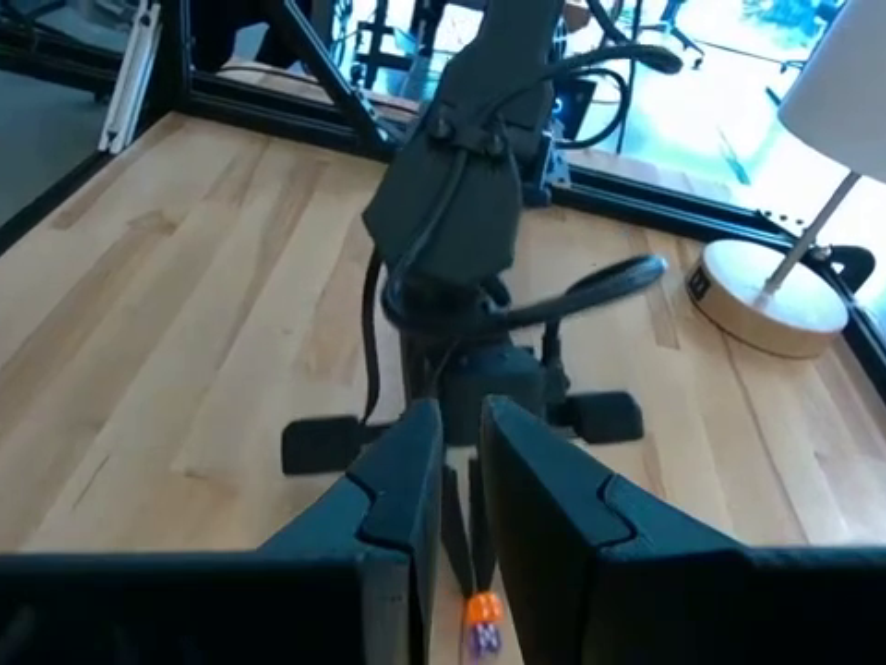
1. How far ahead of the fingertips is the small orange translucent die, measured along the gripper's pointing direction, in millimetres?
141 mm
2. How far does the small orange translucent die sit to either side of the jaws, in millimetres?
23 mm to the right
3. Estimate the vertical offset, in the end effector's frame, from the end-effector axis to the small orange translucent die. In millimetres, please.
187 mm down
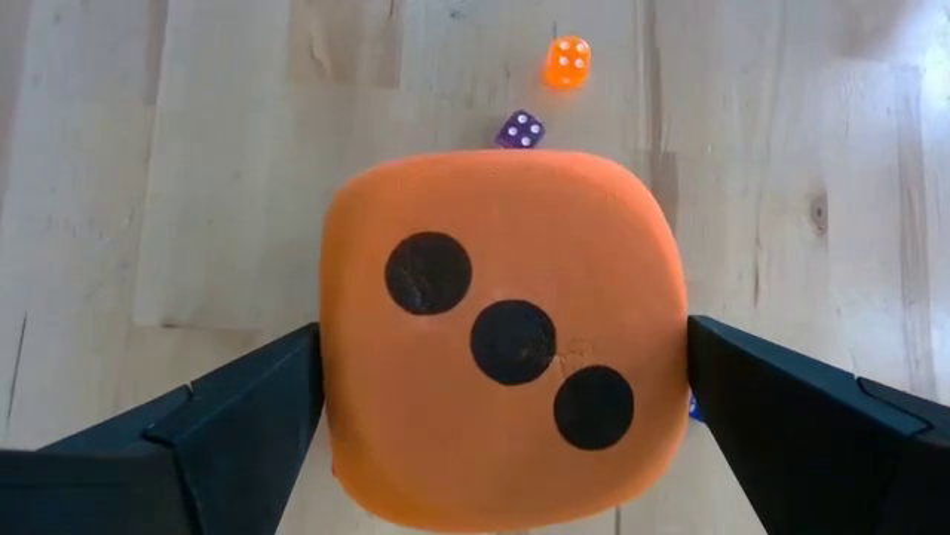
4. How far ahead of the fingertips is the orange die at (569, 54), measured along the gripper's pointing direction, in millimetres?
96 mm
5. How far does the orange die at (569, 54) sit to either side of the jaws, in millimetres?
24 mm to the right
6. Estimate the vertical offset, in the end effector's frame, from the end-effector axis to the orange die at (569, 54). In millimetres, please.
66 mm up
